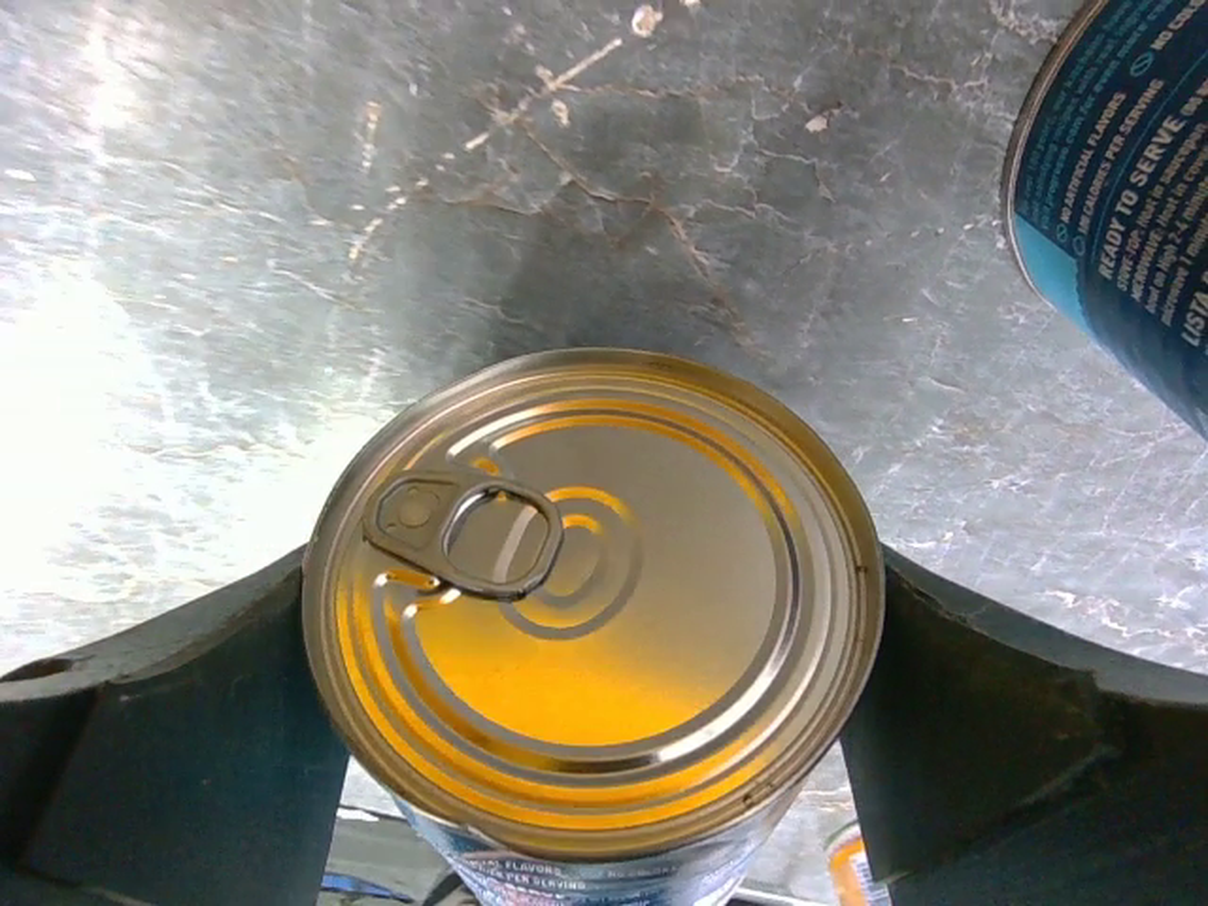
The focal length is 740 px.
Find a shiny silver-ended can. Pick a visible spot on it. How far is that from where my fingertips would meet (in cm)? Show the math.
Where the fingertips would meet: pixel (594, 538), depth ≈ 14.9 cm
Shiny silver-ended can: pixel (593, 599), depth ≈ 10.8 cm
Ahead = object depth − fingertip depth = 10.8 − 14.9 = -4.1 cm
Right of the fingertips ≈ 0.0 cm
Down from the fingertips ≈ 0.4 cm
Total distance = √(ahead² + right² + down²) = √((-4.1)² + 0.0² + 0.4²) = 4.1 cm
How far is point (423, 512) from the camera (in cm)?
11.3
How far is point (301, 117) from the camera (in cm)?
12.5
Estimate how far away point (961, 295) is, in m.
0.16
